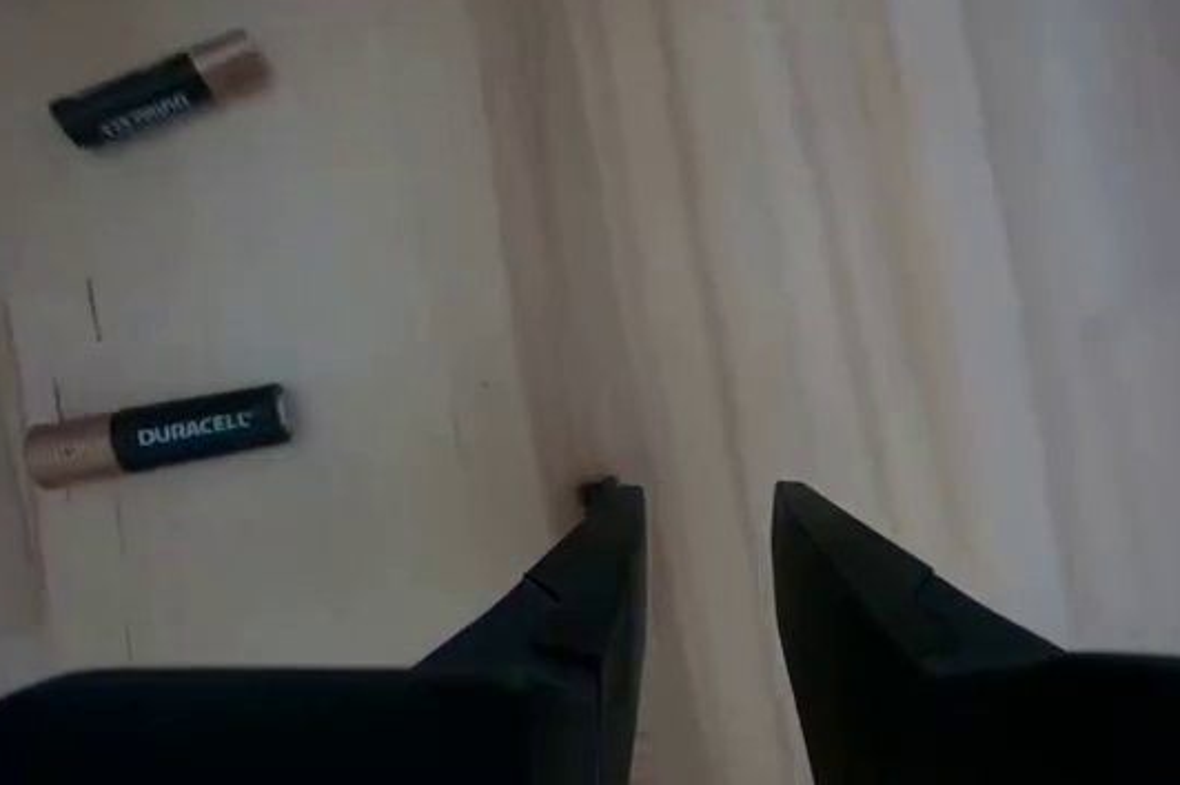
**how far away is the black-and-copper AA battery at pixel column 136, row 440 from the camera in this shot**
About 14.6 cm.

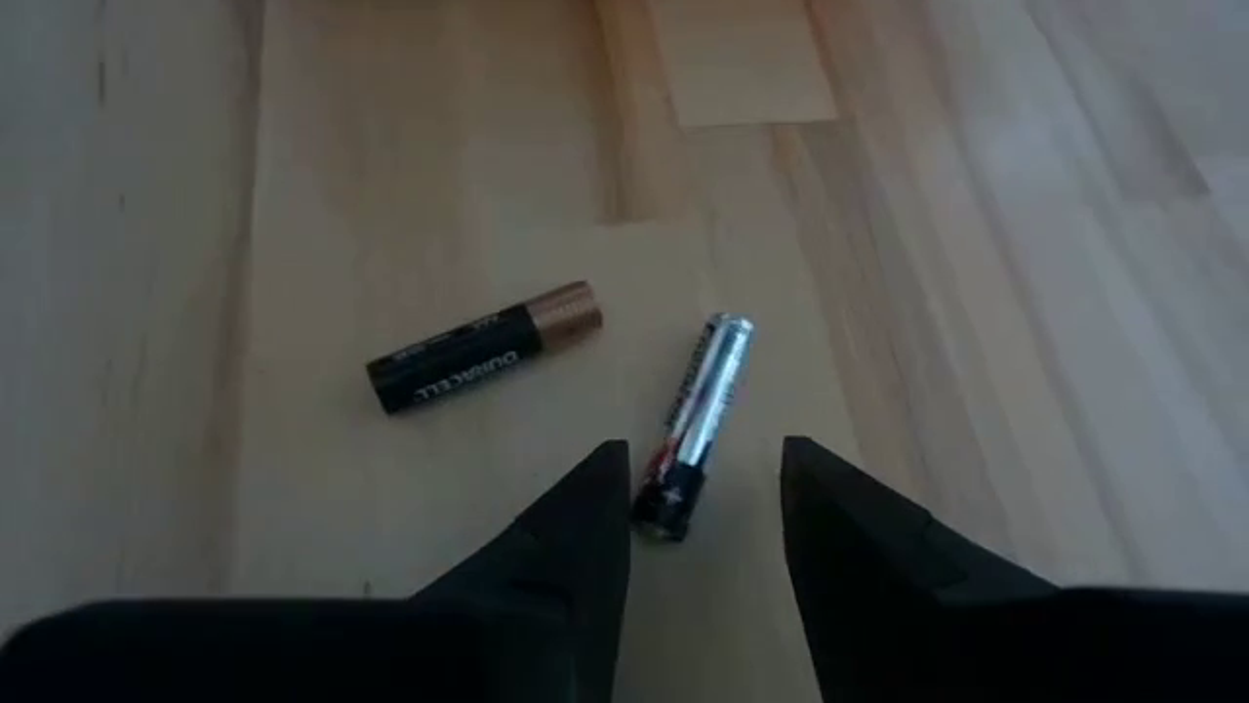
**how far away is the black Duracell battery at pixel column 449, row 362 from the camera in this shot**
About 11.2 cm.

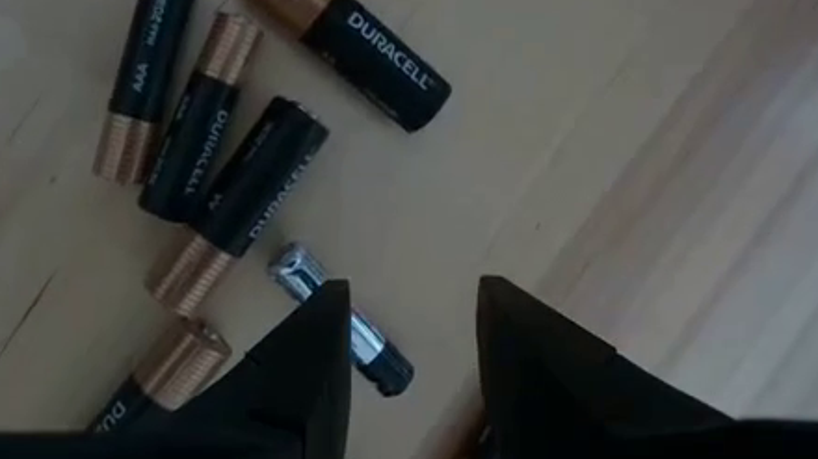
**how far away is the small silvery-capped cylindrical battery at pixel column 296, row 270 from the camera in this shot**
About 13.2 cm.

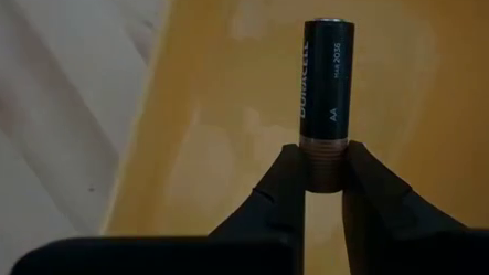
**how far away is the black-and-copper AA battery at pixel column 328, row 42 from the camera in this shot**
About 9.3 cm.

